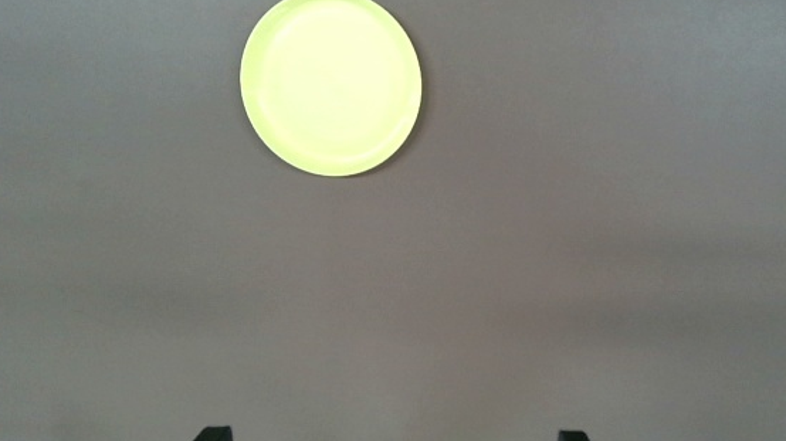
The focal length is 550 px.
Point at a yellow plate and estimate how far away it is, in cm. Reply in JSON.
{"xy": [331, 73], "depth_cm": 57.1}
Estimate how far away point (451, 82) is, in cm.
57.4
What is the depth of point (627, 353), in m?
0.65
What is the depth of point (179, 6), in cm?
55.6
